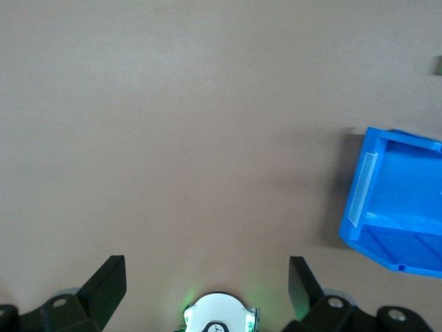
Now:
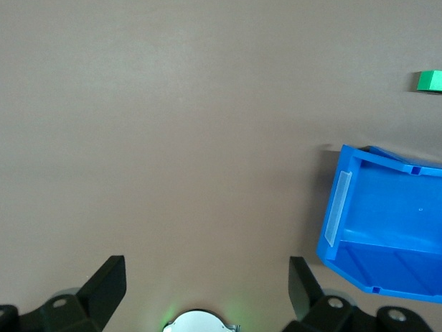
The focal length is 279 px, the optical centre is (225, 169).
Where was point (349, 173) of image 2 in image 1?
[375, 154]
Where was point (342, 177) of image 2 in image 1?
[367, 158]
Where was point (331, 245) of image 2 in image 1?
[355, 226]
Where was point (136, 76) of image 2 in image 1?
[165, 59]
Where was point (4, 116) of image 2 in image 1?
[34, 99]
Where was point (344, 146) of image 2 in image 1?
[369, 128]
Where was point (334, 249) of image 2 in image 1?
[357, 230]
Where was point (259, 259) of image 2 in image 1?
[281, 241]
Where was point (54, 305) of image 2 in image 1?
on the gripper
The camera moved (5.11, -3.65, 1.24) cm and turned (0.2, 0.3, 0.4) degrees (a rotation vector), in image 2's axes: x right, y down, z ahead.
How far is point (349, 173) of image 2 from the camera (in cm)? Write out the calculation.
Match in image 1: (375, 154)
Lens distortion: small
With the camera's turn undone = (375, 154) rotated by (-0.2, -0.3, -0.4) degrees = (373, 154)
Disparity in x = 373 - 349 = 24 px
Pixels from centre = 373 - 225 = 148 px
Depth = (focal length · move right - pixels from centre · move ahead) / disparity = (279 · 5.11 - 148 · 1.24) / 24 = (1425.69 - 183.52) / 24 = 1242.17 / 24 = 51.8 cm
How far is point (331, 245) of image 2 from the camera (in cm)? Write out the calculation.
Match in image 1: (355, 226)
Lens distortion: small
With the camera's turn undone = (355, 226) rotated by (-0.2, -0.3, -0.4) degrees = (354, 226)
Disparity in x = 354 - 331 = 23 px
Pixels from centre = 354 - 225 = 129 px
Depth = (focal length · move right - pixels from centre · move ahead) / disparity = (279 · 5.11 - 129 · 1.24) / 23 = (1425.69 - 159.96) / 23 = 1265.73 / 23 = 55.0 cm
